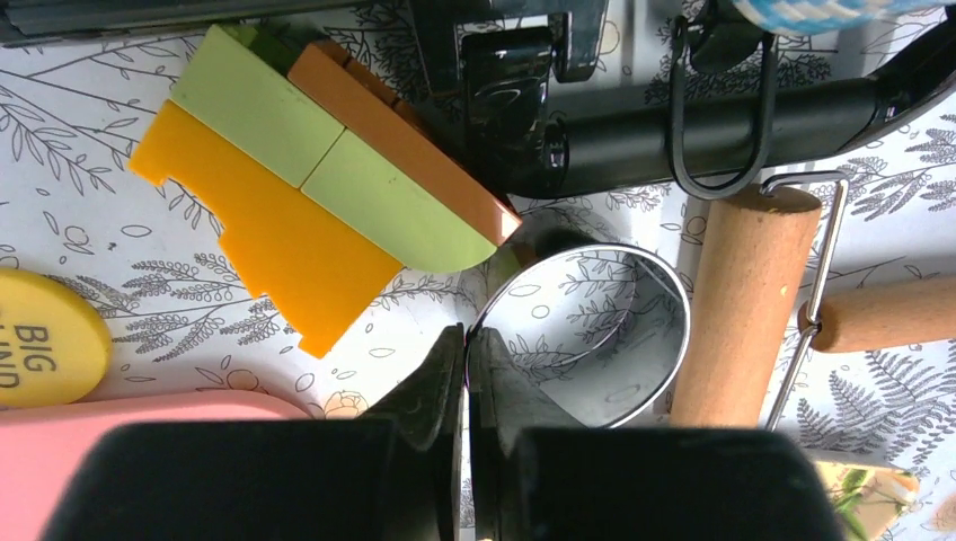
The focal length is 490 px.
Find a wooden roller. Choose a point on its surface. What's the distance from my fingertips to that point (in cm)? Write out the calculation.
Where the fingertips would meet: pixel (473, 336), depth ≈ 14.9 cm
Wooden roller: pixel (884, 316), depth ≈ 16.9 cm
Ahead = object depth − fingertip depth = 16.9 − 14.9 = 2.0 cm
Right of the fingertips ≈ 14.5 cm
Down from the fingertips ≈ -0.4 cm
Distance = √(ahead² + right² + down²) = √(2.0² + 14.5² + (-0.4)²) = 14.6 cm
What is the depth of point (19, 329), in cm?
14.7
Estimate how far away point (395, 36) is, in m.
0.13
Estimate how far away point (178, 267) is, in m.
0.15
